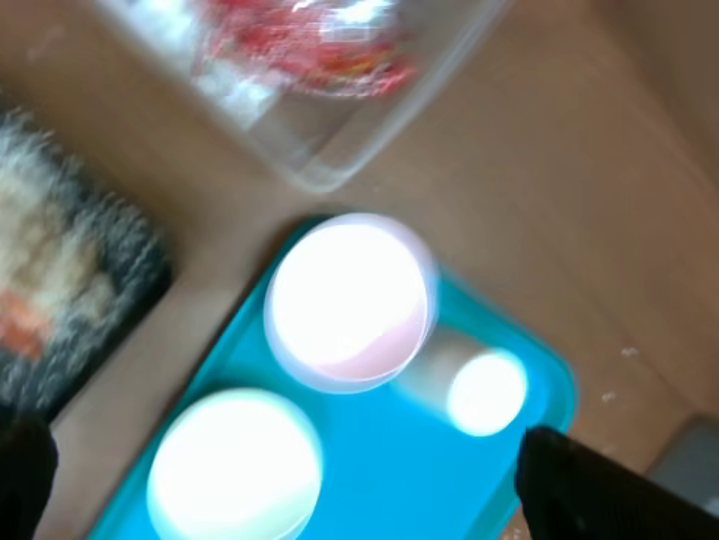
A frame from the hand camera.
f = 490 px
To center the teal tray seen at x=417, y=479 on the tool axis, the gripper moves 4.4 inches right and 10.8 inches down.
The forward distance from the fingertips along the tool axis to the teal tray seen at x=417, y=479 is 9.0 inches.
